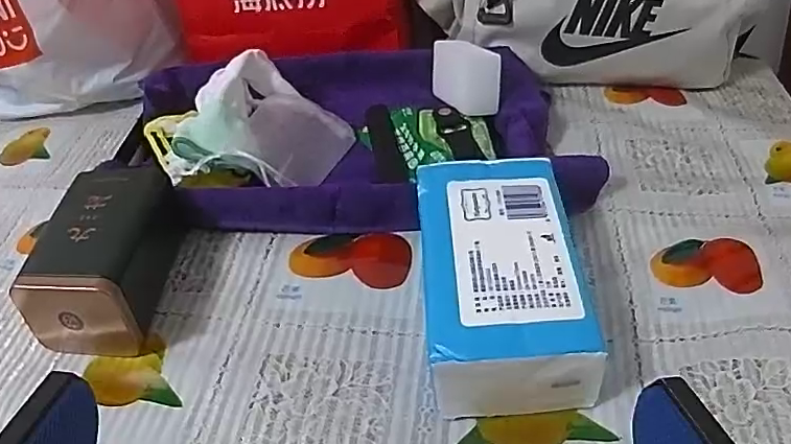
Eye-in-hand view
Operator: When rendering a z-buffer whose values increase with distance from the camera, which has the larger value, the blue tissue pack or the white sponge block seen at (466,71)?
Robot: the white sponge block
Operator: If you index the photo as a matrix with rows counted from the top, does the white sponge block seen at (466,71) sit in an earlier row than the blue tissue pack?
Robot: yes
